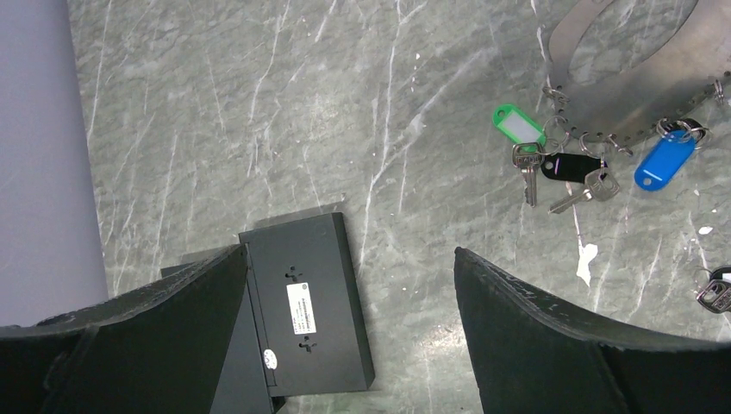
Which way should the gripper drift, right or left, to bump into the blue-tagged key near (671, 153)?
Right
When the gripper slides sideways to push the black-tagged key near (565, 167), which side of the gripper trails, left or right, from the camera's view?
Left
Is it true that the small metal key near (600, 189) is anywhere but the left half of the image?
Yes
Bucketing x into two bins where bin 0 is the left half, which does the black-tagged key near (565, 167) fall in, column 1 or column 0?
Column 1
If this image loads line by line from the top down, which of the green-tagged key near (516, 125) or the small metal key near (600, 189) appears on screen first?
The green-tagged key
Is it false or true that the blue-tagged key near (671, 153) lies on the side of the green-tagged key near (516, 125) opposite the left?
True
